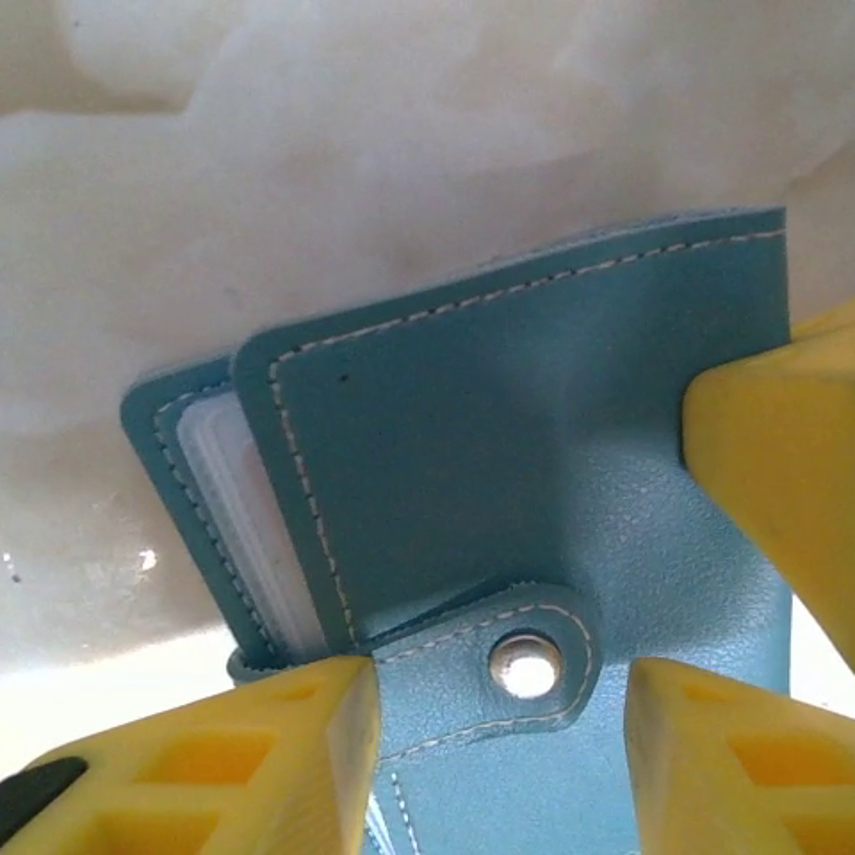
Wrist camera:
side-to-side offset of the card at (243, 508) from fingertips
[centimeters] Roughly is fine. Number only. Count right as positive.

-3

